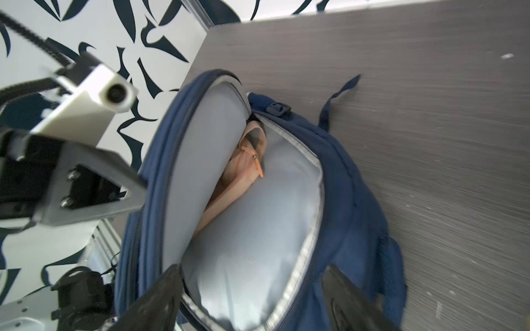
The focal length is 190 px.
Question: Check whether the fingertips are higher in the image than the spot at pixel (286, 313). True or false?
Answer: true

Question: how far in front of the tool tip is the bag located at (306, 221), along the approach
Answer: 4.0 in

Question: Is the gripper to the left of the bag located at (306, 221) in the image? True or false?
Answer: true

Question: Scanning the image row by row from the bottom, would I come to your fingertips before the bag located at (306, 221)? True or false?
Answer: true

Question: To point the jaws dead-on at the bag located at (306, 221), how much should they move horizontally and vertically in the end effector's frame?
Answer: 2.3 in to the right; 2.4 in down

